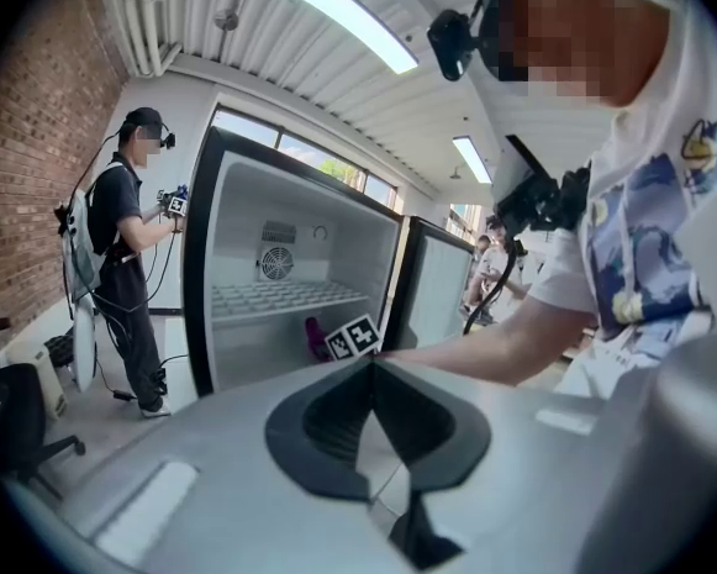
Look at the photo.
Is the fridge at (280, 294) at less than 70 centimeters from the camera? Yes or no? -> yes
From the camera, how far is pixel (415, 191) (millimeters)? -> 3507 millimeters
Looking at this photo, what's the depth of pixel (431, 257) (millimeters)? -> 419 millimeters
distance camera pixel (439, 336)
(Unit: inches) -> 24.4 inches
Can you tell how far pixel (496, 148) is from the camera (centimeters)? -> 146.4 centimeters
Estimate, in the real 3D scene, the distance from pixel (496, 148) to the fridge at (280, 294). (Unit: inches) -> 101.9 inches
